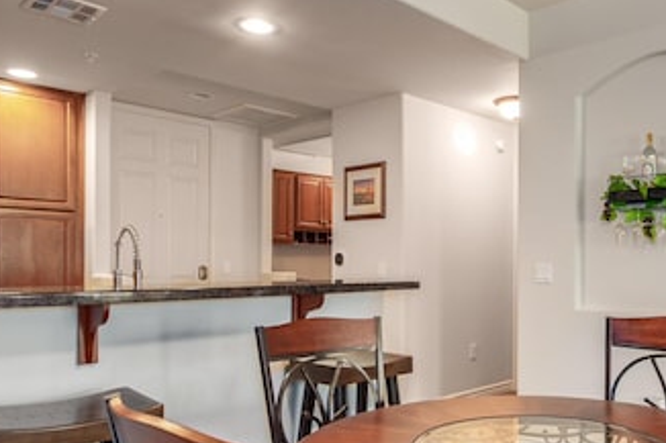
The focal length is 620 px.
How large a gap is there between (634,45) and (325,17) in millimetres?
1619

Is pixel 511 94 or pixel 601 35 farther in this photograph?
pixel 511 94

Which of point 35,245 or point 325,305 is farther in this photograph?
point 35,245

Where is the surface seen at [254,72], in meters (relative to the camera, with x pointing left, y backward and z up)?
(0.48, -4.25, 0.96)

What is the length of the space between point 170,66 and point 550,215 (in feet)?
8.39

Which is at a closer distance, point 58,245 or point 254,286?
point 254,286

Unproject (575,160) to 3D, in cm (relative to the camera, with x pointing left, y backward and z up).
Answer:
(-138, -338, 35)

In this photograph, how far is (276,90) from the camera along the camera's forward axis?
183 inches

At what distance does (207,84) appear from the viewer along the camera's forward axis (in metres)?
4.63

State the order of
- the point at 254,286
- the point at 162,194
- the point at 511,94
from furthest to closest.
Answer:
the point at 162,194 > the point at 511,94 > the point at 254,286

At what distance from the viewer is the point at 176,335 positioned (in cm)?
235

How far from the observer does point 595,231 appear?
3277 millimetres

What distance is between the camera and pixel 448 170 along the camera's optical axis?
15.7 ft

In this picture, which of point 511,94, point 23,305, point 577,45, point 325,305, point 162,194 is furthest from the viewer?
point 162,194

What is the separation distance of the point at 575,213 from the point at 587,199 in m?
0.10

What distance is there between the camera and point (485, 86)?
4259mm

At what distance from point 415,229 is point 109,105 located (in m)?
2.45

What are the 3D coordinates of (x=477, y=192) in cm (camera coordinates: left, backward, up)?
(-119, -499, 23)

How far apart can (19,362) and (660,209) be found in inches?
111

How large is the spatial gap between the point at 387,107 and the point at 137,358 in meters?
2.96

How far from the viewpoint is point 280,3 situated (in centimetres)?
309

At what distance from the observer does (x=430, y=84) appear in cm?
426

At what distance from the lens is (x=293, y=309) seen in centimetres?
262
